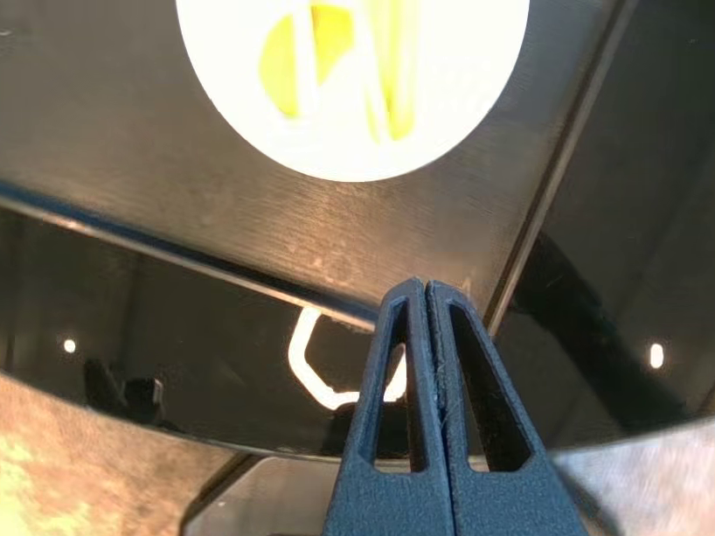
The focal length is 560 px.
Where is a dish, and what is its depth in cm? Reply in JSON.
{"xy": [351, 83], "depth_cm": 23.8}
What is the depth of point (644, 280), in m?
0.262
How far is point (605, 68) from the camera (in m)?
0.224
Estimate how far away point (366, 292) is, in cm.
27.0
